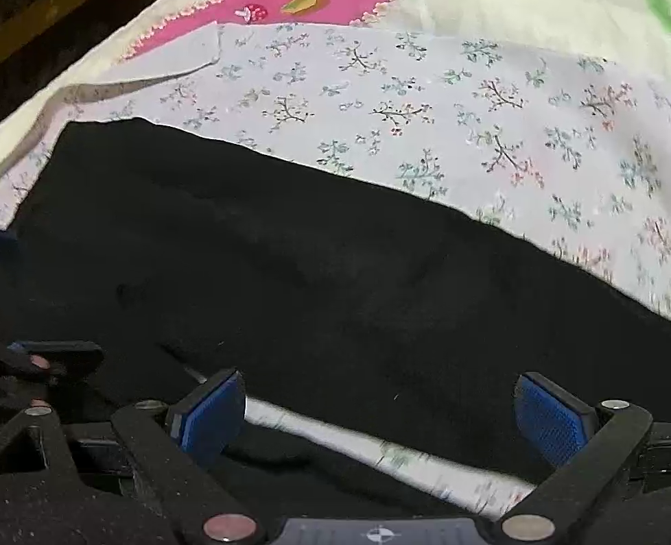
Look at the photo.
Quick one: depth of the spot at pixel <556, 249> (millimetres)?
356 millimetres
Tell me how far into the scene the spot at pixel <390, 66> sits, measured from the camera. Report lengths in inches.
19.4 inches
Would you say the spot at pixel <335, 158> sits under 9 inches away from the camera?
no
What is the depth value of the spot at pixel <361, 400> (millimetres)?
291 millimetres
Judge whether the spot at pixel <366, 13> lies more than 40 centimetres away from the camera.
yes
